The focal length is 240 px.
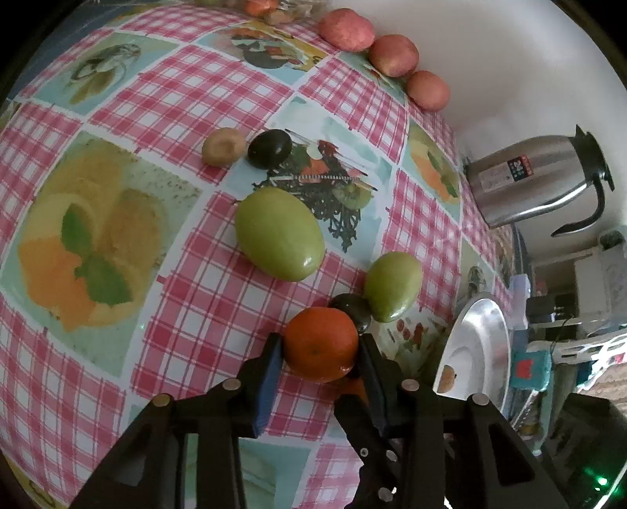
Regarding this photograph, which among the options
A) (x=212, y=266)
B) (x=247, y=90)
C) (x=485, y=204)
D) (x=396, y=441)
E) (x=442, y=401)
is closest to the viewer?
(x=442, y=401)

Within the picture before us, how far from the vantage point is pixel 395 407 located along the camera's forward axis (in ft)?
0.23

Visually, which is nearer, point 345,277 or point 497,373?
point 345,277

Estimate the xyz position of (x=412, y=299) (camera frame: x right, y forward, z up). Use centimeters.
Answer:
(6.3, 15.1, -1.6)

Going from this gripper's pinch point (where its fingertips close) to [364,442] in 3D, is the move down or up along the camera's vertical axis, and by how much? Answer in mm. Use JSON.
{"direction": "down", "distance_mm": 49}

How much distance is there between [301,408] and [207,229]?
12.0 cm

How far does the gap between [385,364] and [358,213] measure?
0.12 meters

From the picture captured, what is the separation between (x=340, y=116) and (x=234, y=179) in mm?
128

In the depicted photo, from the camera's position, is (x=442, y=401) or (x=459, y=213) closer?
(x=442, y=401)

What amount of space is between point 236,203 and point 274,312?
6.8cm

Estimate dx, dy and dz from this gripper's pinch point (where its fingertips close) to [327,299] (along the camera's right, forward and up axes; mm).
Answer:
(6, 25, 19)

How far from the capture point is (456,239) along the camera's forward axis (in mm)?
257

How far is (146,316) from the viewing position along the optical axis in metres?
0.10

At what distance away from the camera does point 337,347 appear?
10.8 centimetres

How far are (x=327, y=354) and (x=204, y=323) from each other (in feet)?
0.21

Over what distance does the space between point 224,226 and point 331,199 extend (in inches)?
3.15

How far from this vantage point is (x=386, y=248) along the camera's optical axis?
0.19 m

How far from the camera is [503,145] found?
0.33m

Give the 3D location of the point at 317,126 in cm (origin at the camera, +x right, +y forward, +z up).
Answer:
(0.0, 17.4, 12.5)

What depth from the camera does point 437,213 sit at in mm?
243

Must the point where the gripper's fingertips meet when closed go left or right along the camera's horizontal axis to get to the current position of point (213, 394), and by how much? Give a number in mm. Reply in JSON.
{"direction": "left", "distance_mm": 36}

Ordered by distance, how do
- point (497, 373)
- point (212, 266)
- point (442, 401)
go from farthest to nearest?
point (497, 373)
point (212, 266)
point (442, 401)

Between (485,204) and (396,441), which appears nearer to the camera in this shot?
(396,441)

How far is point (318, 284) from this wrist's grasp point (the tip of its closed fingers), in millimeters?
37

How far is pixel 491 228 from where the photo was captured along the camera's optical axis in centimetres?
34.4

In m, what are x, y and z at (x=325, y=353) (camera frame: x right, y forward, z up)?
(0.003, 0.107, -0.036)

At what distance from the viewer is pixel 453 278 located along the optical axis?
0.24 meters
